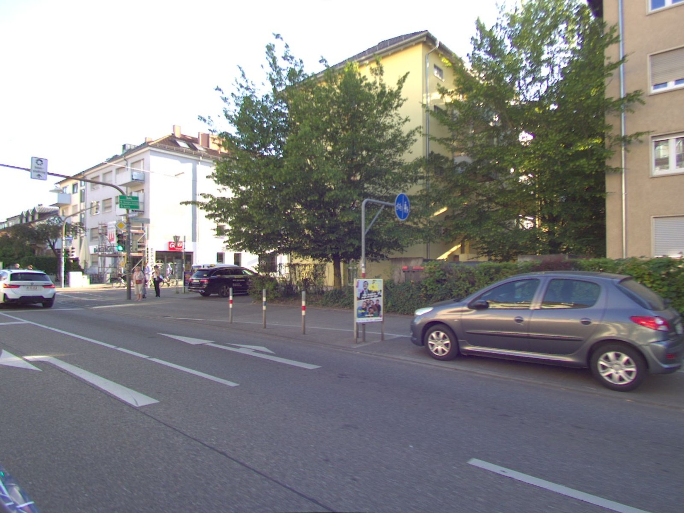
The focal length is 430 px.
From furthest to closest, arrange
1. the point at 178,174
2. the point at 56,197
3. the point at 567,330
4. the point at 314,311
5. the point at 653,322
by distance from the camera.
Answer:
the point at 56,197
the point at 178,174
the point at 314,311
the point at 567,330
the point at 653,322

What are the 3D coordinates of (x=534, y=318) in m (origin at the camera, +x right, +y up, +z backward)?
(2.64, -0.83, -5.96)

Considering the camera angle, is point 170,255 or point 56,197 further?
point 56,197

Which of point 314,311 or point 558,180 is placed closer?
point 314,311

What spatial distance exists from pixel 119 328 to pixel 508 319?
28.7 ft

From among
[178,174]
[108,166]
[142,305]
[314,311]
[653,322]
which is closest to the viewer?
[653,322]

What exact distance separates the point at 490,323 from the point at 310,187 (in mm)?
9044

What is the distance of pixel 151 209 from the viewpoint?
3852 centimetres

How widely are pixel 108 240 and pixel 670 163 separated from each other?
40.1 metres

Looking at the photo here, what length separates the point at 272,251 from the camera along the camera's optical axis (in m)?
15.8

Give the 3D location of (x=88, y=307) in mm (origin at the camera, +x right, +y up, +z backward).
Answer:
(-9966, -1956, -16475)

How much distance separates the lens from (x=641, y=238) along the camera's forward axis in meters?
15.0

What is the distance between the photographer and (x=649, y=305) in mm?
5329

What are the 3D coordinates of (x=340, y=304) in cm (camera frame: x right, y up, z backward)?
(-5, -155, -1412)

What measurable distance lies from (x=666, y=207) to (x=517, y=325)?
39.6ft

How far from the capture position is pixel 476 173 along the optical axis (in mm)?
21716

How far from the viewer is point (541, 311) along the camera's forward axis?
595cm

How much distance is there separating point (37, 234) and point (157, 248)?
11.3m

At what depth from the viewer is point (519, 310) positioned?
6.15 meters

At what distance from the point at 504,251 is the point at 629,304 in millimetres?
11919

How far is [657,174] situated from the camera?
14.7 meters

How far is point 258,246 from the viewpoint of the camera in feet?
54.2

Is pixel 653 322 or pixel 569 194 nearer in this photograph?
pixel 653 322
